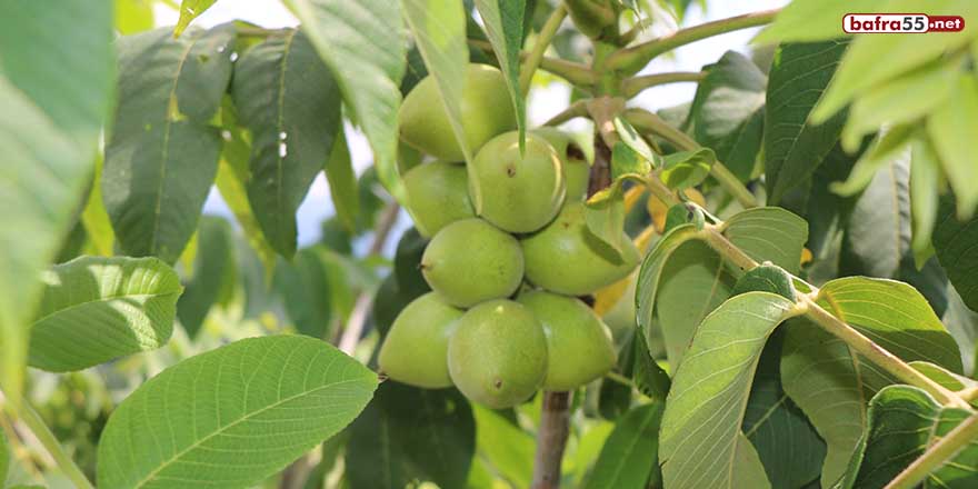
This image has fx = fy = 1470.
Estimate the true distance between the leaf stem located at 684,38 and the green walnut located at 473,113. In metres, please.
Just about 0.105 m.
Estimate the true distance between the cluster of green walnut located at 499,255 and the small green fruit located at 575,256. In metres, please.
Just about 0.032 m.
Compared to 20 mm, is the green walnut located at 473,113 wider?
yes
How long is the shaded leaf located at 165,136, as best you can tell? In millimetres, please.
Looks like 98 mm.
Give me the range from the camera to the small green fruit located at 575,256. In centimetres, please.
The depth is 61.8 cm.
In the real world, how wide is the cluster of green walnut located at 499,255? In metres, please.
About 0.087 m, judging by the image.
